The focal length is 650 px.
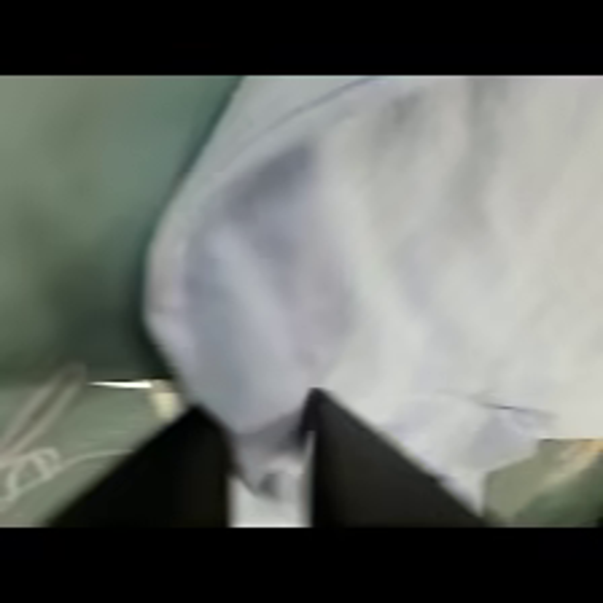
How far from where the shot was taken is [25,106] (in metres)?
0.108

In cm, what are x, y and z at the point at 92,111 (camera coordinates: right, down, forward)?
(-3.3, -3.6, 11.5)

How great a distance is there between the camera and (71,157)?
0.118m

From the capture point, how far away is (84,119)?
4.53 inches

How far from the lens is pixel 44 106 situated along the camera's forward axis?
0.110 m

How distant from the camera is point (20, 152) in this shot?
112 millimetres

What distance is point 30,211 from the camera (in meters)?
0.119

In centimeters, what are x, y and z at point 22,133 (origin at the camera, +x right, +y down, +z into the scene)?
(-4.4, -3.1, 11.1)

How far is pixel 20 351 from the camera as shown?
13.5 centimetres

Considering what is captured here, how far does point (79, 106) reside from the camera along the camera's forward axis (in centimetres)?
11.3

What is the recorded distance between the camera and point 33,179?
0.116 m
